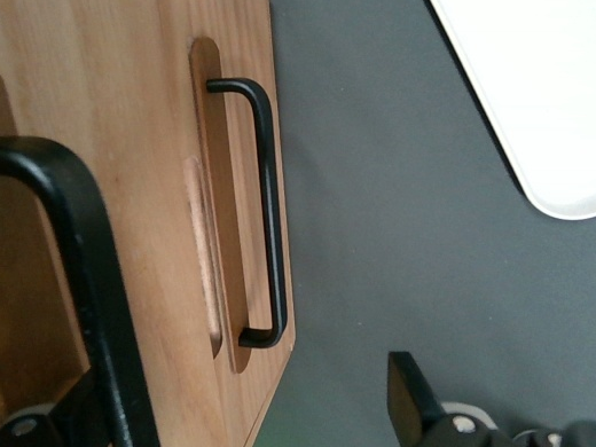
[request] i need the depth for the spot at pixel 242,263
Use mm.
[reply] About 285 mm from the camera.
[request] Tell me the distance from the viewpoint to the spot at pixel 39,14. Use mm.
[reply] 125 mm, roughly.
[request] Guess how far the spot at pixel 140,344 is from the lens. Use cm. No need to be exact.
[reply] Close to 18 cm.
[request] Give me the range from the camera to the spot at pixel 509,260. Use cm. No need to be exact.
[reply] About 37 cm from the camera.
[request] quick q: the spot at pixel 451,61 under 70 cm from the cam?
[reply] Yes
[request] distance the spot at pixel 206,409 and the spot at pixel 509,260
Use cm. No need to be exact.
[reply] I get 26 cm.
